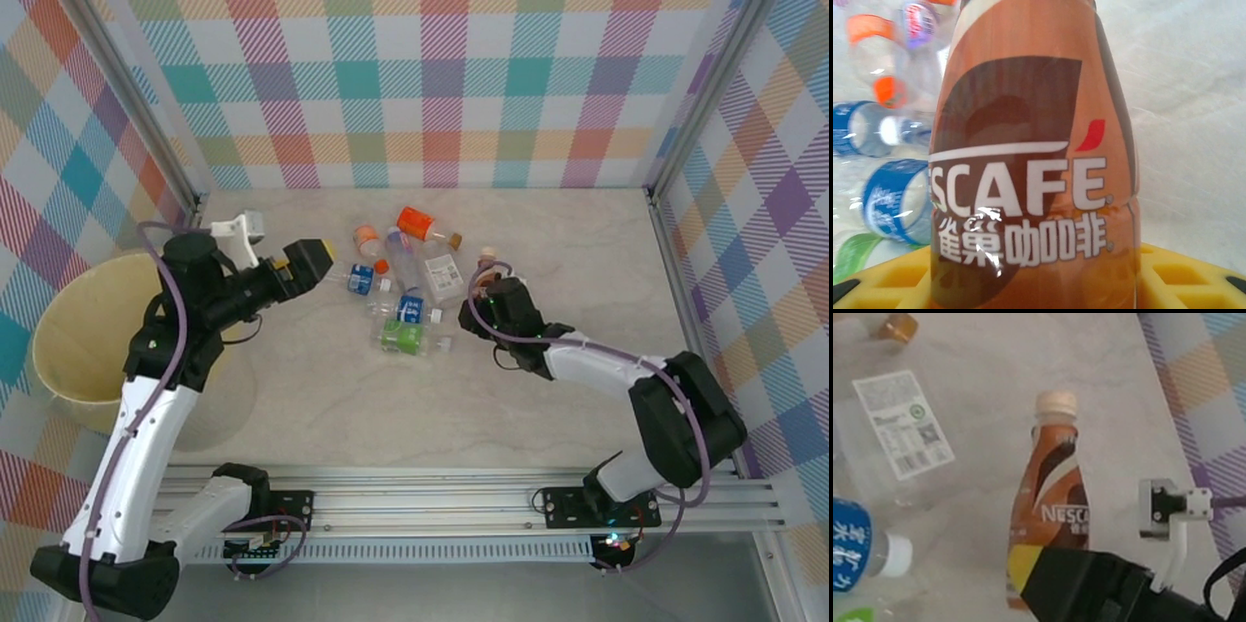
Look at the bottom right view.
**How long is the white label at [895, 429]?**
approximately 0.083 m

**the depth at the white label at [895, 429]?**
approximately 0.470 m

